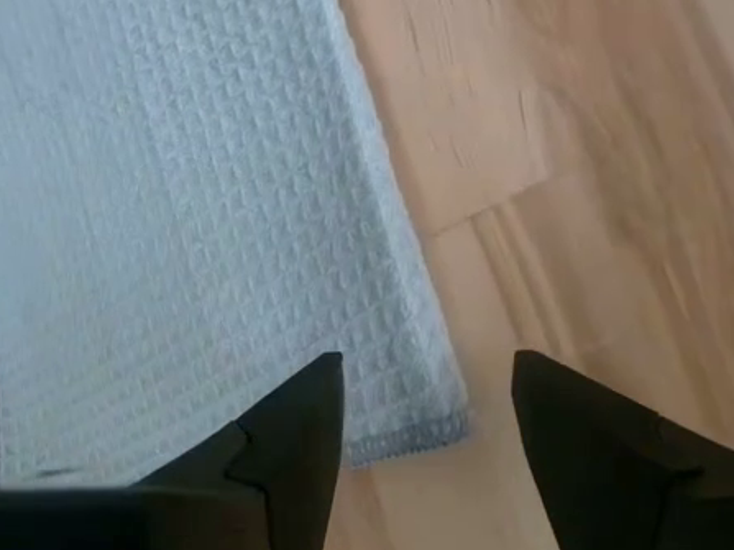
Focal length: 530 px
Looking through the camera, point (211, 329) is about 6.7 inches away.
Relative to the camera, point (265, 91) sits at a depth of 6.1 inches.
The picture puts point (660, 268) at a depth of 4.2 inches.
